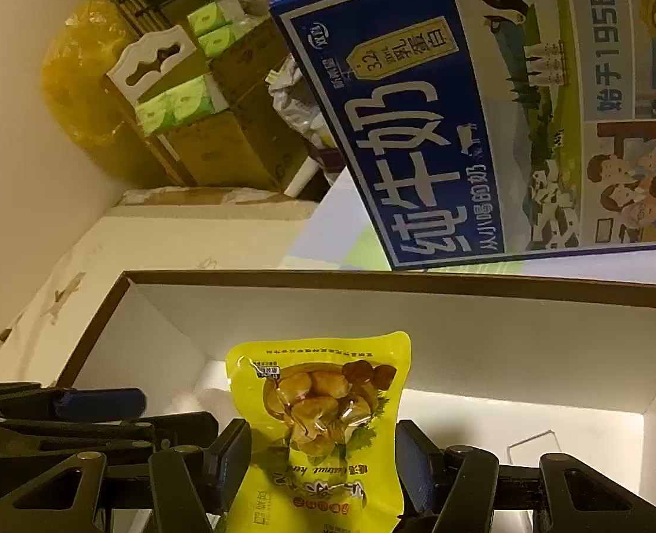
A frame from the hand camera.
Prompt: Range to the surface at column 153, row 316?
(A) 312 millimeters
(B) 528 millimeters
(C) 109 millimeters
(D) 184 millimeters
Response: (A) 312 millimeters

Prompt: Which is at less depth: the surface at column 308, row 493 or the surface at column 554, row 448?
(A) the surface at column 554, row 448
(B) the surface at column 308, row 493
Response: (B) the surface at column 308, row 493

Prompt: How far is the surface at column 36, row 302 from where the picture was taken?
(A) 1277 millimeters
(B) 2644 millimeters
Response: (A) 1277 millimeters

